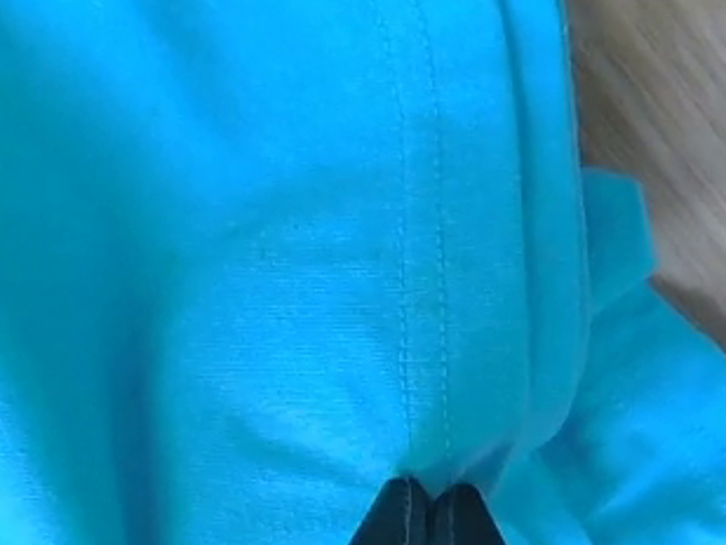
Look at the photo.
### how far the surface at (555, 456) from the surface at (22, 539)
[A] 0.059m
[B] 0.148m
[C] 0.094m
C

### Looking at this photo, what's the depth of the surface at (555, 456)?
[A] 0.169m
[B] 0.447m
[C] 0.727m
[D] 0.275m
A

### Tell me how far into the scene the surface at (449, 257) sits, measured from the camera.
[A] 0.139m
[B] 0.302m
A

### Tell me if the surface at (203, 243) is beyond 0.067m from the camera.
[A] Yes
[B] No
A

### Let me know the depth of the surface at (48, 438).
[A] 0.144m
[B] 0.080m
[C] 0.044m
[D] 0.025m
A

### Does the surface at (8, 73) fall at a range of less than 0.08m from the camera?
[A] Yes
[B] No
B

